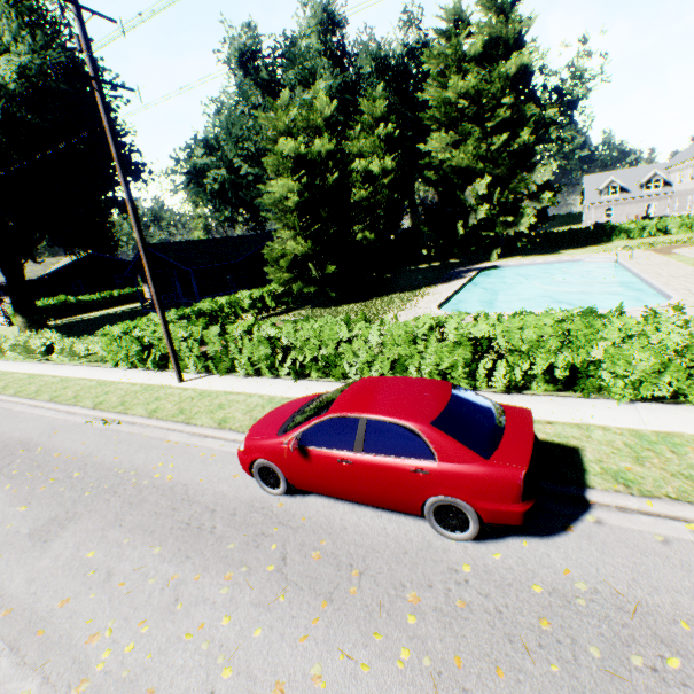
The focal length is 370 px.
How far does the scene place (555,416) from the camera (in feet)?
23.4

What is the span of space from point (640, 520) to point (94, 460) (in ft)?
33.3

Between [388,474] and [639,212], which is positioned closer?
[388,474]

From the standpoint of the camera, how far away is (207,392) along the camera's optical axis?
11.2 meters

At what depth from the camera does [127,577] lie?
5.03 m

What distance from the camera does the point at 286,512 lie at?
5818 millimetres

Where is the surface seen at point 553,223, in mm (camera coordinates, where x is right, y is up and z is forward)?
(44126, 26426, 77270)

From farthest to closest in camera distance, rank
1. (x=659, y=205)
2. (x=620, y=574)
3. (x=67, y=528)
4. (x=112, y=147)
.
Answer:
(x=659, y=205) > (x=112, y=147) > (x=67, y=528) > (x=620, y=574)

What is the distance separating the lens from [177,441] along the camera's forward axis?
8712 mm

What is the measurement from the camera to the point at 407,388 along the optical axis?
5608 millimetres

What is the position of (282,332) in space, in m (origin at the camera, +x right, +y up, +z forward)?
(-1.92, 0.44, 11.06)

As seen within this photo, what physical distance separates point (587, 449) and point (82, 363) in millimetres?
20376

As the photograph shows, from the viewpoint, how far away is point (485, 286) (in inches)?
1313

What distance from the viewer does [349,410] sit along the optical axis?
210 inches

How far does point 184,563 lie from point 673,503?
21.6ft

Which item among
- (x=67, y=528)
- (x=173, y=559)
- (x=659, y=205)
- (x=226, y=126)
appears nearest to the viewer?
(x=173, y=559)

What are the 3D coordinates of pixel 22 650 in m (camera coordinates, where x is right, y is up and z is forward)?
(-3.66, -3.44, 4.25)

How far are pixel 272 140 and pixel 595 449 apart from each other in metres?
22.5

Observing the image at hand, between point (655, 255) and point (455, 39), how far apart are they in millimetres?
25036

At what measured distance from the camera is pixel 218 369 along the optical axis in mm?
12506

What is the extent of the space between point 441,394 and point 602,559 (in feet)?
8.71

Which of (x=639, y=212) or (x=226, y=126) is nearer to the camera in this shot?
(x=226, y=126)
